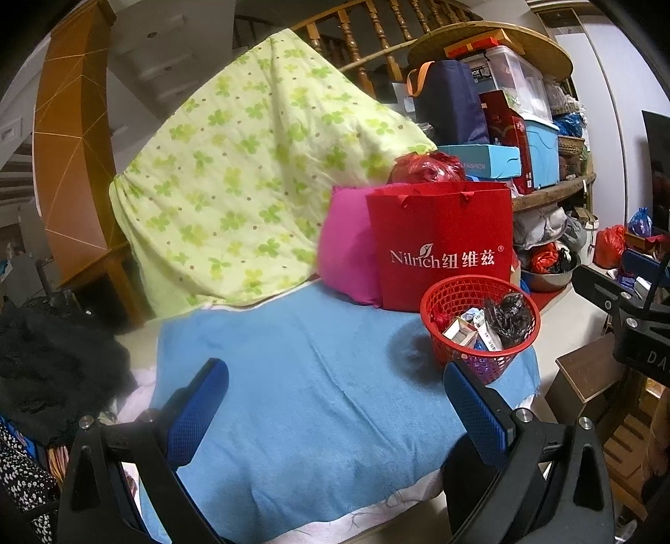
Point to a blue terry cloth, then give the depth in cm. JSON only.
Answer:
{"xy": [318, 401], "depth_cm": 48.9}

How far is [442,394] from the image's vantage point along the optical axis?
427 mm

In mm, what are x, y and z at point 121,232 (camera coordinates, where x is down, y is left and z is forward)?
(-273, 1052, 927)

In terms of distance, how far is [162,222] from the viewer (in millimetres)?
1002

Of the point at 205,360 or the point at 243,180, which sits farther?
the point at 243,180

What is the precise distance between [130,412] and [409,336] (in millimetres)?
866

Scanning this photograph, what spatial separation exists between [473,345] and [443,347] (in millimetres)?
55

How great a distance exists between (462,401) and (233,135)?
1344 mm

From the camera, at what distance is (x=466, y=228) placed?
47.9cm

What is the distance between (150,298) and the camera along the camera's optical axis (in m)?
1.07

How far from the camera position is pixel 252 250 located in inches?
45.57

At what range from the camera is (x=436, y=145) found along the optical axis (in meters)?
0.80

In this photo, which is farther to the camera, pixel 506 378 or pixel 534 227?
pixel 534 227

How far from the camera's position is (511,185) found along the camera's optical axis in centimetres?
73.9

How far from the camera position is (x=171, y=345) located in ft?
2.47

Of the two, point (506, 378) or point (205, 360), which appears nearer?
point (506, 378)

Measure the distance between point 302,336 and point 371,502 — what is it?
1.609 feet

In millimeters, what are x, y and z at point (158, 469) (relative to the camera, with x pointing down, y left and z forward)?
(52, 50, 46)
